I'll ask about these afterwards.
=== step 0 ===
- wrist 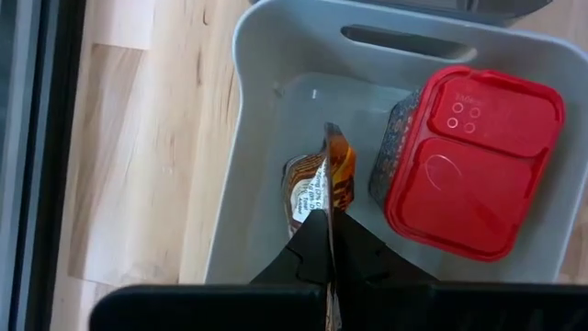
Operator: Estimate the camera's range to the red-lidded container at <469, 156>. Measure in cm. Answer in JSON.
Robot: {"estimate_cm": 10}
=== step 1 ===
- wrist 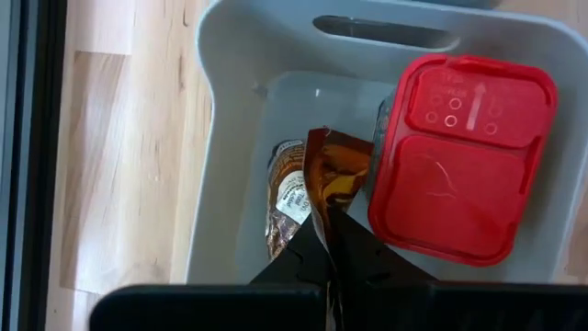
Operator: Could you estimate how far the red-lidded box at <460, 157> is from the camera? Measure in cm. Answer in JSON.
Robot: {"estimate_cm": 9}
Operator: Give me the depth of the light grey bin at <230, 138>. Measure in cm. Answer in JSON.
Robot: {"estimate_cm": 15}
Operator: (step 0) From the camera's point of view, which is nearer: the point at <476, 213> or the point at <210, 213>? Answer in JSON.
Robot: {"estimate": "point at <476, 213>"}
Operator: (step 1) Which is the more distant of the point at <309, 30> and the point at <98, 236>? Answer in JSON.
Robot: {"estimate": "point at <98, 236>"}
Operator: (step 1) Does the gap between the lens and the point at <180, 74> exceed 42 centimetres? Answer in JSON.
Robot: {"estimate": false}
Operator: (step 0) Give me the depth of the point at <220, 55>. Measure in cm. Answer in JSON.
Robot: {"estimate_cm": 20}
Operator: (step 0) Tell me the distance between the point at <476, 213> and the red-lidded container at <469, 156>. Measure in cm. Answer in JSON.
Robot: {"estimate_cm": 2}
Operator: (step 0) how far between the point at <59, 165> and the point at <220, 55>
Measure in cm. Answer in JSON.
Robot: {"estimate_cm": 14}
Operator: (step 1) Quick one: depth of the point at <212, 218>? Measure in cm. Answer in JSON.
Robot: {"estimate_cm": 15}
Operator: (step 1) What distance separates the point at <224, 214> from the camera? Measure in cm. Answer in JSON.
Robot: {"estimate_cm": 17}
